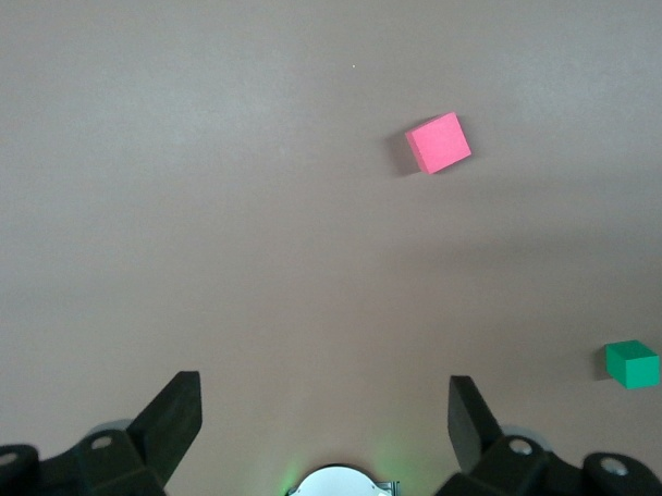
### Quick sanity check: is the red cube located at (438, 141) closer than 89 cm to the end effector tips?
yes

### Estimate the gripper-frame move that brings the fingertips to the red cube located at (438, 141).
right by 11.9 cm, then up by 15.3 cm, then forward by 38.3 cm

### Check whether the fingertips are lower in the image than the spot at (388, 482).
no

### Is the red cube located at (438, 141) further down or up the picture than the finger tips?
up

